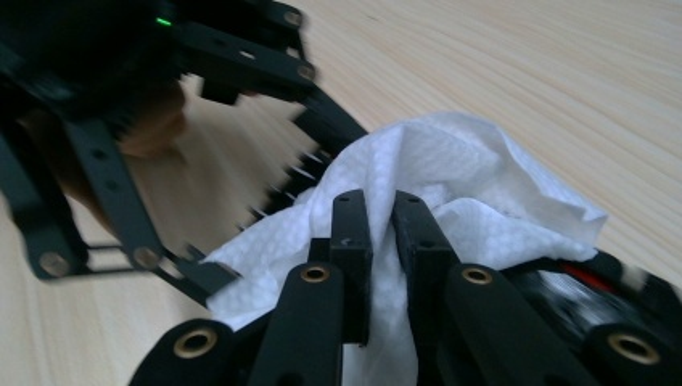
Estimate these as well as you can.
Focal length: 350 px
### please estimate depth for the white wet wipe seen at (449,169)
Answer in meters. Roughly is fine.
~0.11 m.

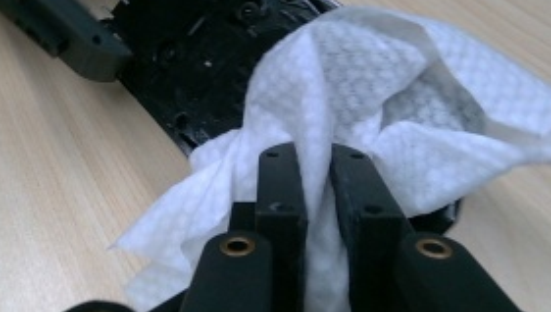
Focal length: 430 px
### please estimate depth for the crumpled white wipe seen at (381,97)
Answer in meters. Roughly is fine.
~0.11 m.

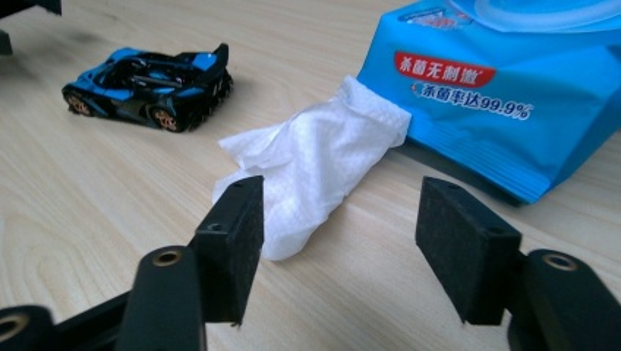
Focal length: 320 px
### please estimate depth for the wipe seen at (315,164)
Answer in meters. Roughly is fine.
~0.14 m.

